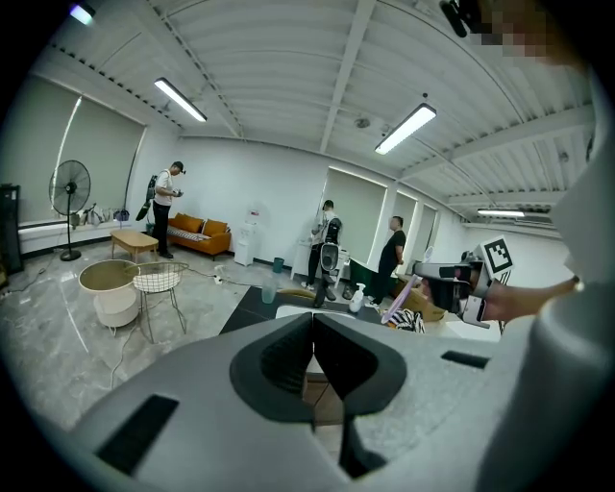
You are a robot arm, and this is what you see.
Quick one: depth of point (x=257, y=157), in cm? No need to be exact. 284 centimetres.
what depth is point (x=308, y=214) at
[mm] 3108 millimetres.
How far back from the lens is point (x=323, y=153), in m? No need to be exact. 2.72 metres.
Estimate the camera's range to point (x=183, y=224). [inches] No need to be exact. 105 inches.
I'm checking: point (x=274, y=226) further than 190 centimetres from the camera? Yes.
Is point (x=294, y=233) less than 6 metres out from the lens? Yes.
